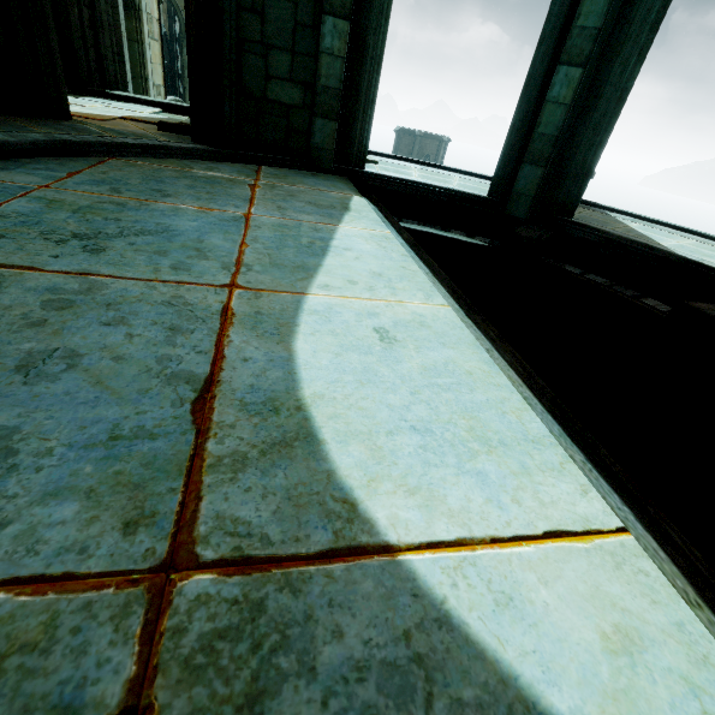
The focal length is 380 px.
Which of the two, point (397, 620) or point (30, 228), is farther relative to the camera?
point (30, 228)

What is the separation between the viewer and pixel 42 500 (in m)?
1.02

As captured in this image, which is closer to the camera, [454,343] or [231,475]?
[231,475]

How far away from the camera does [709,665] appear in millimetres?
955

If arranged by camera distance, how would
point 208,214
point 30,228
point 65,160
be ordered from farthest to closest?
point 65,160, point 208,214, point 30,228

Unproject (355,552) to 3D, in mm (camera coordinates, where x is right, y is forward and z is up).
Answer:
(-5, 1045, -525)

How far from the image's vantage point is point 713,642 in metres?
1.00

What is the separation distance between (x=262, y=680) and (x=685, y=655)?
104cm

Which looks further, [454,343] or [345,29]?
[345,29]

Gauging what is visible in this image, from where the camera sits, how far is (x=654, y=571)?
45.2 inches

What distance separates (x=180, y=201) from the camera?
3.50 meters

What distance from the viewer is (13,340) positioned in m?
1.52

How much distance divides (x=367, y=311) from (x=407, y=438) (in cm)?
101

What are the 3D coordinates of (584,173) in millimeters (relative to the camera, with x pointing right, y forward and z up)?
(3336, 5548, 2696)

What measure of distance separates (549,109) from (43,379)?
6430mm

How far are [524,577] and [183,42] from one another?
3236 cm

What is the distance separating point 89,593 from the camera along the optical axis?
868 mm

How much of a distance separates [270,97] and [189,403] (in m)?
5.78

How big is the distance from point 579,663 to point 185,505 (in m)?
1.06

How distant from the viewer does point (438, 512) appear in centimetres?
119

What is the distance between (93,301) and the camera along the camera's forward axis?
73.2 inches

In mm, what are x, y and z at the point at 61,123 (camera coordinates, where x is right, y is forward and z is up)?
(-4169, 5452, 3313)

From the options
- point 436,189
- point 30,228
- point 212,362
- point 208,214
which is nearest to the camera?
point 212,362
